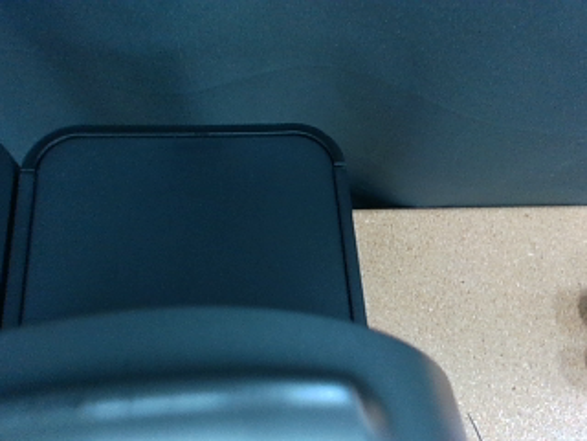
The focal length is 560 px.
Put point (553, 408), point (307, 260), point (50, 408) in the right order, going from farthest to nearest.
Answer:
point (553, 408), point (307, 260), point (50, 408)

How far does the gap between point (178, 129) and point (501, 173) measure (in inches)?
13.16

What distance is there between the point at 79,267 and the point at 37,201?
0.097 ft

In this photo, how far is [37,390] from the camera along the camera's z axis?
2.57 inches

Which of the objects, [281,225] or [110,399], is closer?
[110,399]

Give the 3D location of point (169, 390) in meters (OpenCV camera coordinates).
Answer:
(-0.015, 0.019, 0.064)

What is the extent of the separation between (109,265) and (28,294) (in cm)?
2.7

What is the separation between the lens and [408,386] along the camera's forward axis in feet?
0.287

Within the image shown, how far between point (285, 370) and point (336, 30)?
0.951 feet

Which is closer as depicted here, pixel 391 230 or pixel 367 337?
pixel 367 337

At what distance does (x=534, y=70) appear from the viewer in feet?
1.071

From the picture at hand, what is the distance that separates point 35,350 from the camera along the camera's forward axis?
0.073 metres

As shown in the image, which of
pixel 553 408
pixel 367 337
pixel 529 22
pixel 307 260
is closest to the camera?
pixel 367 337

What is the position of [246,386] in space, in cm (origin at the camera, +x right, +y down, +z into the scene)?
(-0.7, 2.0, 6.6)

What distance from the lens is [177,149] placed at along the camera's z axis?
21.2 cm

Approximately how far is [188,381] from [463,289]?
496 mm

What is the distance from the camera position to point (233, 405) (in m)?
0.065

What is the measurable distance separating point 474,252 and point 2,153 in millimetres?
446

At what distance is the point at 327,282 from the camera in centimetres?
20.1

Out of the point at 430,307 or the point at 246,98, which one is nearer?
the point at 246,98

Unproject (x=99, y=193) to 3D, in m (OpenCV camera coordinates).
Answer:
(-0.073, -0.009, 0.203)

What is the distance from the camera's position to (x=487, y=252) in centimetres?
54.9

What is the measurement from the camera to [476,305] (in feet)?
1.727
